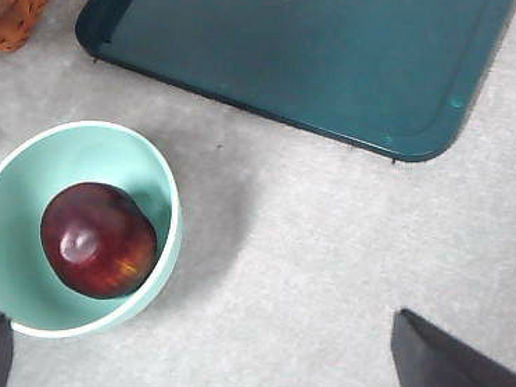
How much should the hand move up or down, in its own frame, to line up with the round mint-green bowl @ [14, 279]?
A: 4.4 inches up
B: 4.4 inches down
B
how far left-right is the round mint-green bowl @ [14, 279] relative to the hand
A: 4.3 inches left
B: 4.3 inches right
A
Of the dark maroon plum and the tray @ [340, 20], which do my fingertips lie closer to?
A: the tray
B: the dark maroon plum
B
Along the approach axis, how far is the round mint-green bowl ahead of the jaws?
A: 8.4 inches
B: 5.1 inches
A
